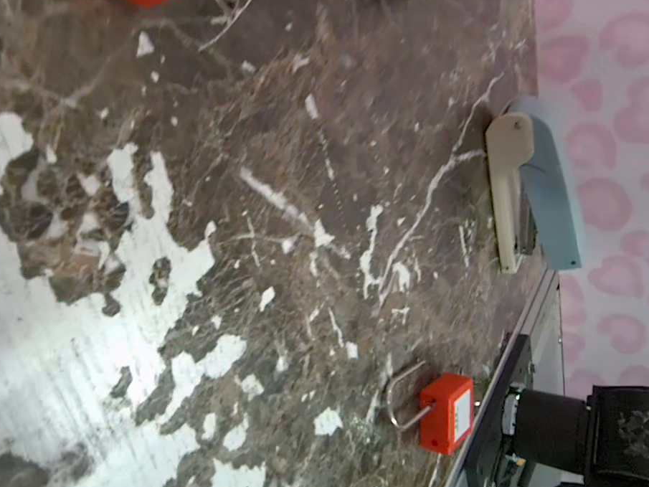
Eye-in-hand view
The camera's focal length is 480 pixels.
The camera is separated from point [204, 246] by seven inches.
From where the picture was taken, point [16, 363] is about four inches away.
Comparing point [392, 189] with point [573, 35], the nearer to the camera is point [392, 189].
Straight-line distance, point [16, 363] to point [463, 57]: fifteen inches.
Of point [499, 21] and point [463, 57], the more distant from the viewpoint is point [499, 21].
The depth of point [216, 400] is seven inches.
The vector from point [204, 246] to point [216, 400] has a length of two inches.
